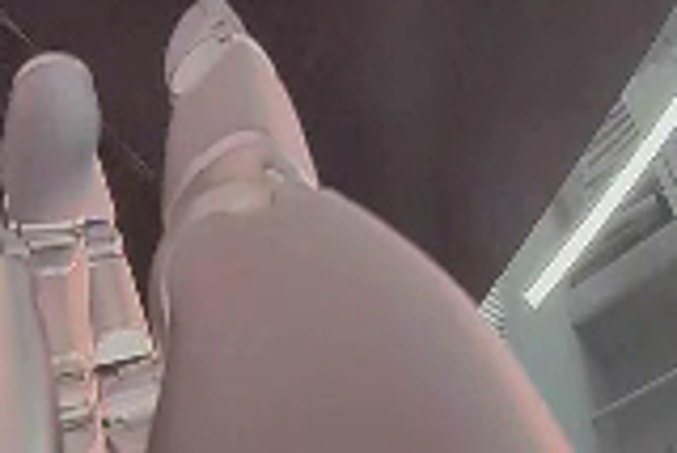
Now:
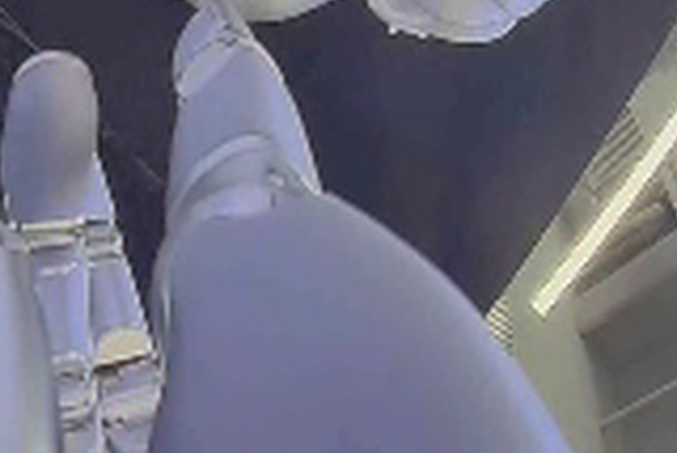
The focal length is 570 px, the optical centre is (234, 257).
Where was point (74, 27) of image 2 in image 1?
[63, 17]
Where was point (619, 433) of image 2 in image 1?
[612, 426]
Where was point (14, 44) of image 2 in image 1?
[6, 36]
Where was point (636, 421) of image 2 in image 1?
[629, 413]
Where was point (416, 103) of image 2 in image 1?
[408, 94]
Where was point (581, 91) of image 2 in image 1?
[574, 83]
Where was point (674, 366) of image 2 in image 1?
[667, 358]
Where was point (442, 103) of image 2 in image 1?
[433, 95]
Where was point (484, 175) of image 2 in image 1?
[476, 167]
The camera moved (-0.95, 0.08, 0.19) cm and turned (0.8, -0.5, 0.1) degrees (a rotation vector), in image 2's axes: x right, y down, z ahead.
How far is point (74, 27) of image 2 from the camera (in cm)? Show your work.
In image 1: (63, 17)
Lens distortion: too large to triangulate
Depth by eye: about 87.0 cm
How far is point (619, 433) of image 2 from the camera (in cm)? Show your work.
In image 1: (612, 426)
Lens distortion: too large to triangulate
Depth by eye: about 249.2 cm
